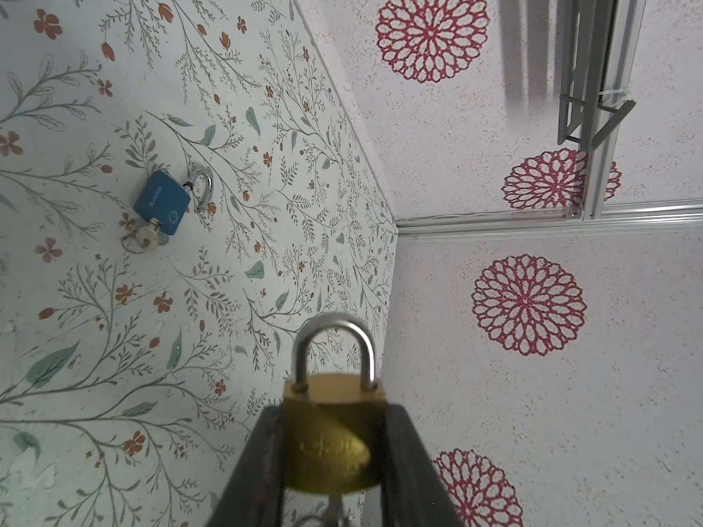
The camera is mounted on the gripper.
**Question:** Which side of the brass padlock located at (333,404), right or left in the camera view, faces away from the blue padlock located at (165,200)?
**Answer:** right

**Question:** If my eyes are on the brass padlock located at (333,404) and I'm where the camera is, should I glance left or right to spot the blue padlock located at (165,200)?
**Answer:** left

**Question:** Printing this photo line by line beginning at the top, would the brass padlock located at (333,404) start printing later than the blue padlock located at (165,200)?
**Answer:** yes

